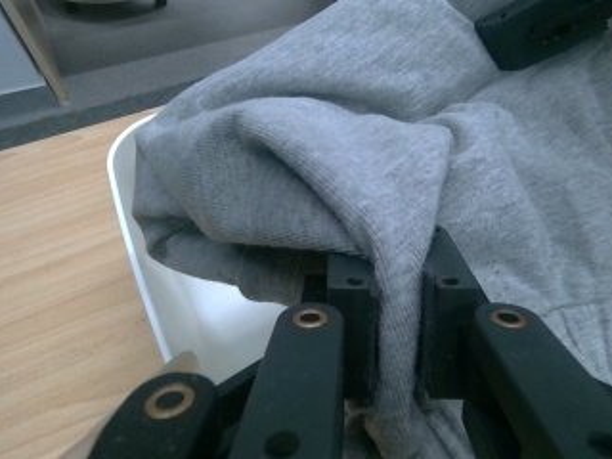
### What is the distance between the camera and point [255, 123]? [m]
About 0.095 meters from the camera.

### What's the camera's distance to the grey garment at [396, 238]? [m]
The depth is 0.084 meters.

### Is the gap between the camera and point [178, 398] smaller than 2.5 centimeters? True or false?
false

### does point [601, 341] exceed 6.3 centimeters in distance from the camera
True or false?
true

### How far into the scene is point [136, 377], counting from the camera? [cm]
24.9 centimeters or so.

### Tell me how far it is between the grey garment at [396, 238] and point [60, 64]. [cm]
Approximately 175.7 centimeters.

